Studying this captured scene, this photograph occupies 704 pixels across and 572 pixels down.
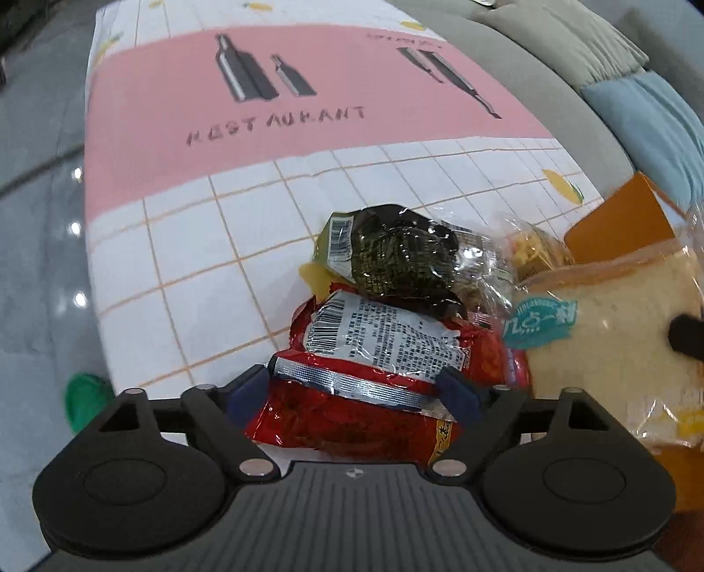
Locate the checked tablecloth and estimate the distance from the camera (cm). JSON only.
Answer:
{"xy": [185, 246], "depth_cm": 17.7}

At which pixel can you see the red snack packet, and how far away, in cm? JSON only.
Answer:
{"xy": [383, 347], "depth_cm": 14.7}

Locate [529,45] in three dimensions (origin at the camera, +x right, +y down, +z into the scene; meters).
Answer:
(0.518, -0.731, 0.656)

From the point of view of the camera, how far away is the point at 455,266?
18.5cm

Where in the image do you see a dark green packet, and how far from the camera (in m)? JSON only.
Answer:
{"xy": [396, 255], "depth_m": 0.179}

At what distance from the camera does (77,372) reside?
435 millimetres

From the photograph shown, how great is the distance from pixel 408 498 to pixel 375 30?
58.8 cm

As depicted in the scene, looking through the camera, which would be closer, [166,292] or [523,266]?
[166,292]

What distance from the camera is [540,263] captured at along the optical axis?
210 millimetres

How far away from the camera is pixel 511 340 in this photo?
0.18m

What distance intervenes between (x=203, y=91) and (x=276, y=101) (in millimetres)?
73

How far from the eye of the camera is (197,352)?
15.6 cm

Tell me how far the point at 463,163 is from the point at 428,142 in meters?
0.04

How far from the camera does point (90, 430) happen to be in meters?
0.06

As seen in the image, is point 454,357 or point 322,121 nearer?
point 454,357

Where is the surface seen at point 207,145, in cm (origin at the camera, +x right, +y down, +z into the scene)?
(-11.1, -11.2, 21.3)

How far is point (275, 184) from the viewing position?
0.21 metres

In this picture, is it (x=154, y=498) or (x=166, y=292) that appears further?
(x=166, y=292)

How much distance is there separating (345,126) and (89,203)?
21.9 centimetres

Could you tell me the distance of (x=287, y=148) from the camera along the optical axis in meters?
0.23
